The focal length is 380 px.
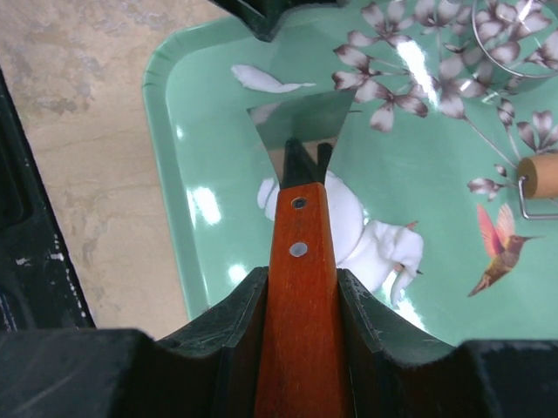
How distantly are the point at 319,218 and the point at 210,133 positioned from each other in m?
0.18

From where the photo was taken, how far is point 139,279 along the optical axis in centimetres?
31.6

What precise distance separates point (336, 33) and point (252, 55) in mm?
67

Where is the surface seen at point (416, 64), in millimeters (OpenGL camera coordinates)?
(104, 110, -280)

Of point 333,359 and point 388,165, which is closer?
point 333,359

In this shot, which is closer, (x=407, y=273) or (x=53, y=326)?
(x=407, y=273)

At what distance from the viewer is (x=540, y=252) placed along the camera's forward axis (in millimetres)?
262

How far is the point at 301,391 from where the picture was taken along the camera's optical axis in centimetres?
9.1

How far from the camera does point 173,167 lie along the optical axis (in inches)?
11.98

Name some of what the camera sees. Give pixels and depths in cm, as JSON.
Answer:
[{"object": "soft white dough", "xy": [377, 249], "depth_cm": 26.5}, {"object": "orange wooden handle", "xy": [298, 226], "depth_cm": 14.5}]

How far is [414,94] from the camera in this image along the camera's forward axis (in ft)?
0.92

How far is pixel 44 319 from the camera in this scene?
1.066 ft

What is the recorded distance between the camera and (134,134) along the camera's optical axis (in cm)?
31.9

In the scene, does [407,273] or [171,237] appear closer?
[407,273]

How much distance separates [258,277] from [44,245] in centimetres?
27.0

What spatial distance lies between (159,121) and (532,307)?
0.32 metres

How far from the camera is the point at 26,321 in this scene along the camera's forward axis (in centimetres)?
32.7

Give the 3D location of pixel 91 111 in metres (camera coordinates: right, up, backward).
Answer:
(-0.155, 0.081, -0.326)
